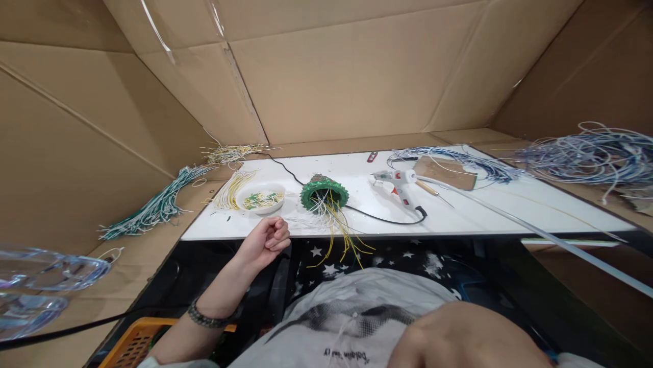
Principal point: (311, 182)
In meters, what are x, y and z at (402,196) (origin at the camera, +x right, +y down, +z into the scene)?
(0.194, 0.040, 0.342)

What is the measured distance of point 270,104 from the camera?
617mm

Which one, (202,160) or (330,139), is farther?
(330,139)

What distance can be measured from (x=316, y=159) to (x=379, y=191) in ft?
0.962

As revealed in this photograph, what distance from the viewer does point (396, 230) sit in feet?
0.990

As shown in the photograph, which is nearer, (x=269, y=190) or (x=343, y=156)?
(x=269, y=190)

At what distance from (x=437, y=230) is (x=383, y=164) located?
0.941 feet

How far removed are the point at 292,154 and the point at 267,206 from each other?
37.1 centimetres

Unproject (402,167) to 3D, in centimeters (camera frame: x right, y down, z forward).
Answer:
(27.9, -6.1, 49.3)

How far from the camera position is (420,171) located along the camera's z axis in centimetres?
44.7

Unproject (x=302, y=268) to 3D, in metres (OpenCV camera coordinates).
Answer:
(-0.026, 0.307, 0.431)

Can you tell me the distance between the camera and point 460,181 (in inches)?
15.72

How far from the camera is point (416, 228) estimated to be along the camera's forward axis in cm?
30.5

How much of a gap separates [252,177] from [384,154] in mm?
470

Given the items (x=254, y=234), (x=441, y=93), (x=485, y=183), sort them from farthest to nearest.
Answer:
1. (x=441, y=93)
2. (x=485, y=183)
3. (x=254, y=234)

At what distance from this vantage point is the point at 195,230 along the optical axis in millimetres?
363

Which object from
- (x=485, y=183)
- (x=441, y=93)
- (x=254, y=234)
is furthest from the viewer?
(x=441, y=93)

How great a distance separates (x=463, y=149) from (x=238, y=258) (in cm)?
72.9

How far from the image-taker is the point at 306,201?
33.6 cm

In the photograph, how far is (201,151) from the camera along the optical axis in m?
0.656

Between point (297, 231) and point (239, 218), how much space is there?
15.2 centimetres

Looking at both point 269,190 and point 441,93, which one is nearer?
point 269,190

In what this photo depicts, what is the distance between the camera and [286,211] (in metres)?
0.380
